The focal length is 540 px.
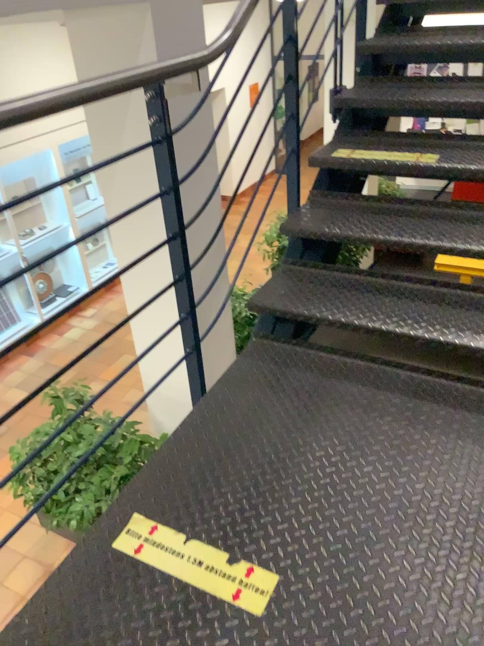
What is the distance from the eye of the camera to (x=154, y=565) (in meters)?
1.25

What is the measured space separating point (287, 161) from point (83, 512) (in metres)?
2.41

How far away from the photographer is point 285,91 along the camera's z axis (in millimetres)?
2074

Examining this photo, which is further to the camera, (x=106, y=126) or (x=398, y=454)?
(x=106, y=126)

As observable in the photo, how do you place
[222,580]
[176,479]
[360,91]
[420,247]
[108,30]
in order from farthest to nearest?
[108,30] > [360,91] > [420,247] > [176,479] > [222,580]

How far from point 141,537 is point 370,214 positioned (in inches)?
56.7

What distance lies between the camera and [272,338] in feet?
6.41

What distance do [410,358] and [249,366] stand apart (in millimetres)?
545

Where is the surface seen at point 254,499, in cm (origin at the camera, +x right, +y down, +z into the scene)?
(4, 47, 139)

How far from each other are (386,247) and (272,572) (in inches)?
47.1

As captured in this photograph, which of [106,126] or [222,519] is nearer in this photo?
[222,519]

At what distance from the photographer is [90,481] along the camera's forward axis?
3.28 metres

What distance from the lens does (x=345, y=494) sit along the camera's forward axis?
1.38 meters

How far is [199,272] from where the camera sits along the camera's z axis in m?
3.27

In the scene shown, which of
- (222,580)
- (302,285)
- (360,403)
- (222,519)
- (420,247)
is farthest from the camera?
(302,285)

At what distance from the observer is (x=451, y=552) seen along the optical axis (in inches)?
48.0

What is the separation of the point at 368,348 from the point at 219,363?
2044mm

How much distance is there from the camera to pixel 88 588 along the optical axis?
121 cm

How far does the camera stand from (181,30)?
2760mm

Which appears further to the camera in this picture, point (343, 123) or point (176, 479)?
point (343, 123)

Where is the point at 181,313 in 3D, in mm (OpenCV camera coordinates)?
(-182, -9, 1646)

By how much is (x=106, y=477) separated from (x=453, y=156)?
257 cm

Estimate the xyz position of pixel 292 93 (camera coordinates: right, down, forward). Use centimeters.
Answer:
(20, -86, 208)
